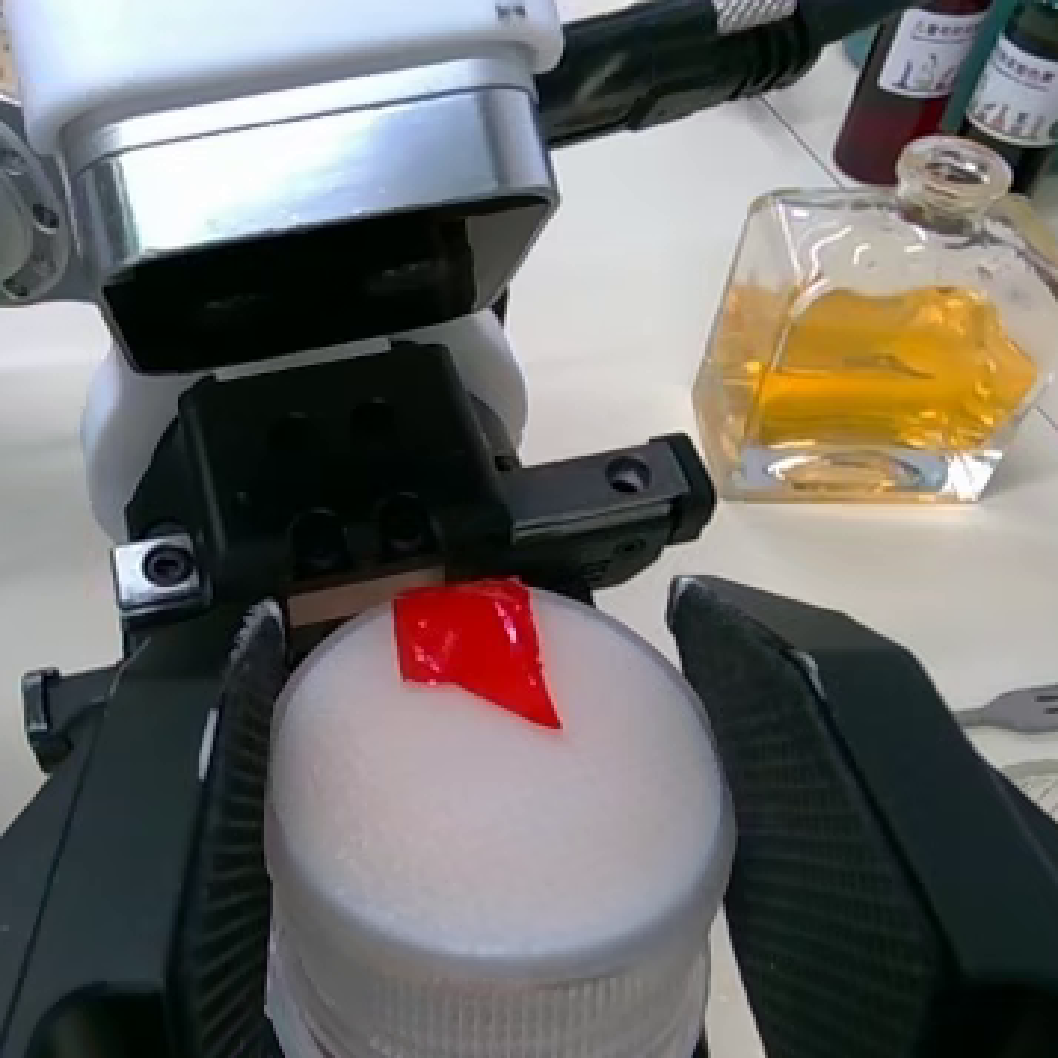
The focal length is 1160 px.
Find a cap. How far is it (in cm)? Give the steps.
Location: (496, 878)
Edges: (277, 890), (721, 890)
Apparent size = 721 - 277 = 444 px
Real size ≈ 3.2 cm
Depth = focal length * real size / apparent size = 1160 * 3.2 / 444 = 8.4 cm
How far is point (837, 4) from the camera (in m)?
0.122
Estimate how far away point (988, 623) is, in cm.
35.7
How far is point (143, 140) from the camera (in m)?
0.091
